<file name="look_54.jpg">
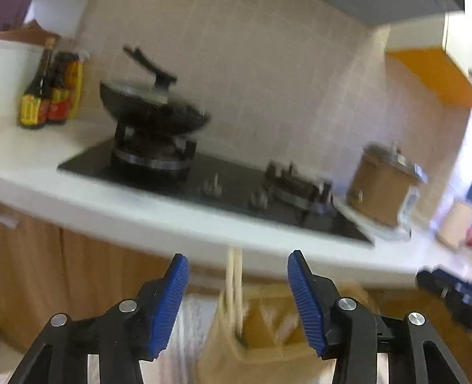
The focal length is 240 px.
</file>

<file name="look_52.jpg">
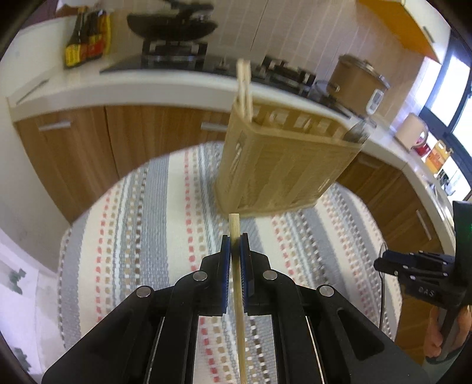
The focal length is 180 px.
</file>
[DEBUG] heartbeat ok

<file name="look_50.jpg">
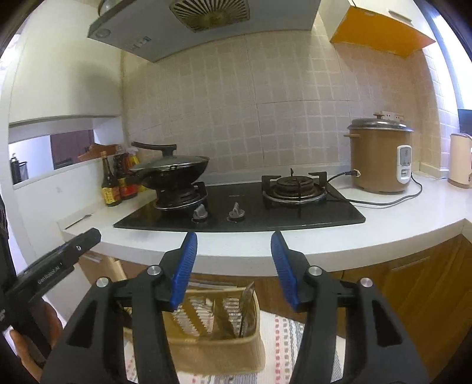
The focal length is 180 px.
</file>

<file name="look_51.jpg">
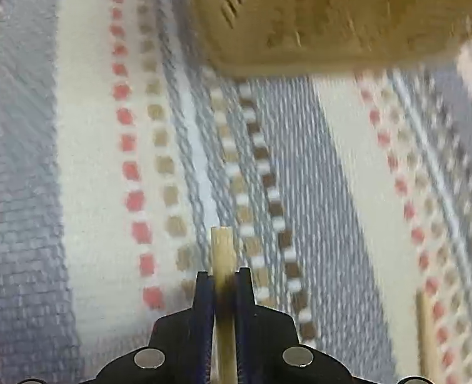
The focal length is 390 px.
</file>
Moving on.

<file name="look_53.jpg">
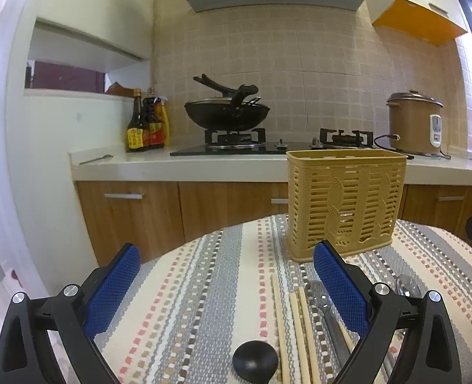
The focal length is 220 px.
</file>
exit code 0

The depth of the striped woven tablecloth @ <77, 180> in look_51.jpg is 14.8 centimeters.
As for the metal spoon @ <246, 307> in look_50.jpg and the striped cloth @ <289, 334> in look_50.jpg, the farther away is the striped cloth.
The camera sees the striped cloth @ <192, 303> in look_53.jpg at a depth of 22.7 centimeters.
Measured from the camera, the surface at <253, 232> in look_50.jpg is 38.7 centimeters away.
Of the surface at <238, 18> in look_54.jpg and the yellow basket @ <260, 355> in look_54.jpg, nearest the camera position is the yellow basket @ <260, 355> in look_54.jpg.
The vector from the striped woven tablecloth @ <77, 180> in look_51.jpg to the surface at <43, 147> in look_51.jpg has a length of 2.2 centimeters.
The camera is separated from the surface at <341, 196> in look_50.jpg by 48.7 centimeters.
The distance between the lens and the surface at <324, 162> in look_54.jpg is 98.8 centimeters.
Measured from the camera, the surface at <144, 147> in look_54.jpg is 56.4 centimeters away.
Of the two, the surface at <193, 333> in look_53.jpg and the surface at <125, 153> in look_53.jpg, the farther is the surface at <125, 153> in look_53.jpg.
